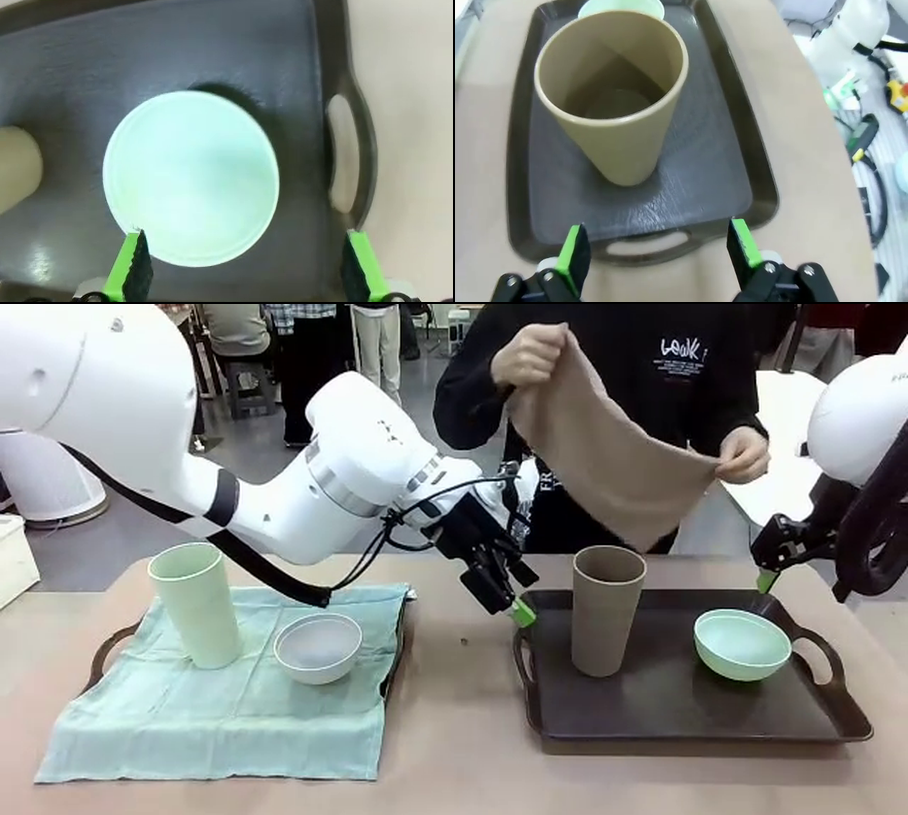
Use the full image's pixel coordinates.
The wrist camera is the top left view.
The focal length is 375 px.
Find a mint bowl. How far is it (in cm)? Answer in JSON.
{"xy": [189, 178], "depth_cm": 24.5}
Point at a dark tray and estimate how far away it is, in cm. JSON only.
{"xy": [165, 37], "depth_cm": 27.4}
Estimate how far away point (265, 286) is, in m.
0.298
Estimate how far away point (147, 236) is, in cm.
24.2
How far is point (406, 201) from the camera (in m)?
0.276
